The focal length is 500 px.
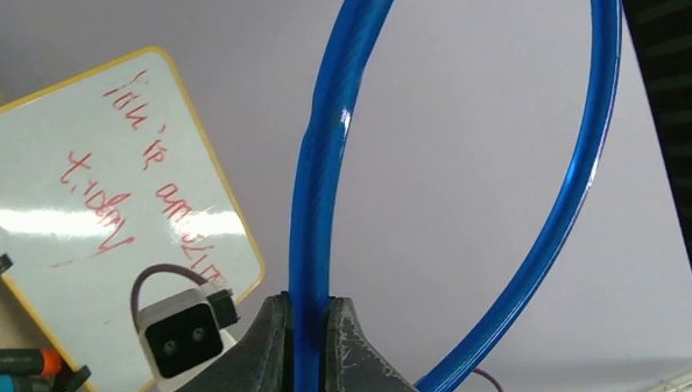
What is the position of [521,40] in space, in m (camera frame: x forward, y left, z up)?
(0.808, -0.277, 0.246)

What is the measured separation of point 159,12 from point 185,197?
304mm

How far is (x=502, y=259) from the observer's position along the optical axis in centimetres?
81.2

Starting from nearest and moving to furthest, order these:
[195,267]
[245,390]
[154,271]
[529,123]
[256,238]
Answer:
[245,390], [154,271], [195,267], [256,238], [529,123]

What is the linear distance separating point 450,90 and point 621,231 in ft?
1.225

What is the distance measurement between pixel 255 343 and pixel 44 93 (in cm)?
50.5

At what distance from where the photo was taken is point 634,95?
82.9 cm

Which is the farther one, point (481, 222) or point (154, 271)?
point (481, 222)

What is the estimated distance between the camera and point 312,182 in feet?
0.419

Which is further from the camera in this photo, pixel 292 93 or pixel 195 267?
pixel 292 93

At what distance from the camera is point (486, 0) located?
80.0 centimetres

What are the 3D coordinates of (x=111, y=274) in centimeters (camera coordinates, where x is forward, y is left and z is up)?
(55.4, 26.5, -8.9)

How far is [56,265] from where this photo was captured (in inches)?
20.04

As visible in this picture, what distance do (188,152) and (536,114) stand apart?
0.542 m

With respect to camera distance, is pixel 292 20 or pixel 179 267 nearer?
pixel 179 267

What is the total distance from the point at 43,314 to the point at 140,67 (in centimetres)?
28.8

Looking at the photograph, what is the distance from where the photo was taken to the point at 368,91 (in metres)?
0.781

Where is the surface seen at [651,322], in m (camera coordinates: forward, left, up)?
(0.846, -0.523, -0.217)

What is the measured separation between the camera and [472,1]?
798mm

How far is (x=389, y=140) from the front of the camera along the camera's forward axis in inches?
30.95

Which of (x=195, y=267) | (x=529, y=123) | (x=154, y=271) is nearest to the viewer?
(x=154, y=271)

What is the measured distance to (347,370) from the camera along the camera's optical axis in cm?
8.7

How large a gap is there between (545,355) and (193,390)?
2.823ft
